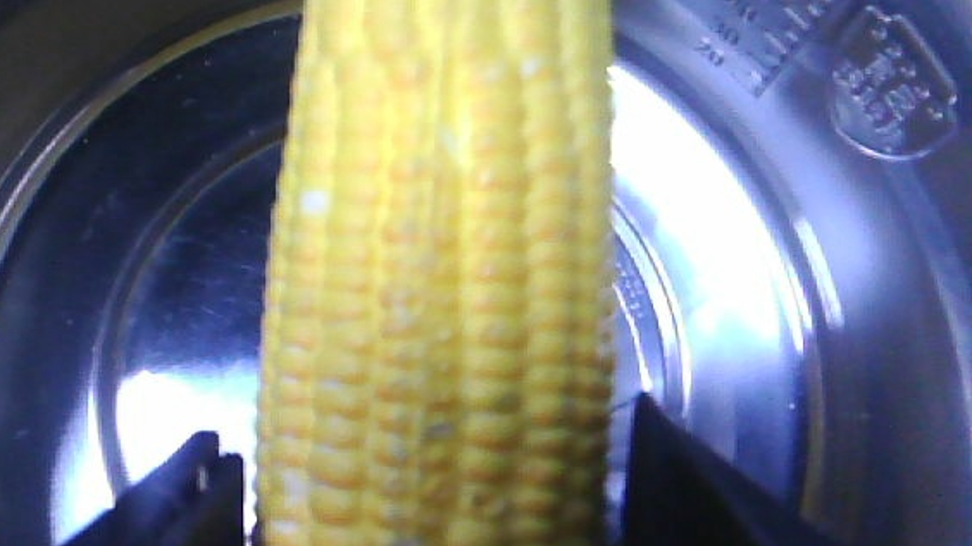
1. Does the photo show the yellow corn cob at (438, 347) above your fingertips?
yes
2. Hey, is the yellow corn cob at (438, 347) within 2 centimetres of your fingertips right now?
no
